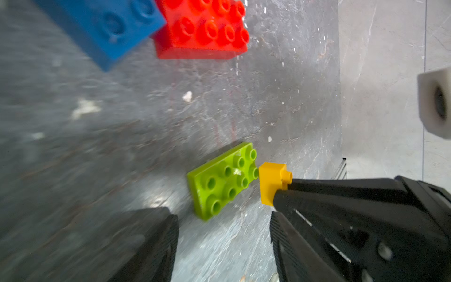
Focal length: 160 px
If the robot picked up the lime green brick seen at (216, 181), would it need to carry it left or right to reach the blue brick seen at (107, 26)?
left
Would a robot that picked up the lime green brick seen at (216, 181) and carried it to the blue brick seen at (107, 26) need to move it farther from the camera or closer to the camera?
closer
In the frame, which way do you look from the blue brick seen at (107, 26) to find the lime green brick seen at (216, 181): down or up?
down
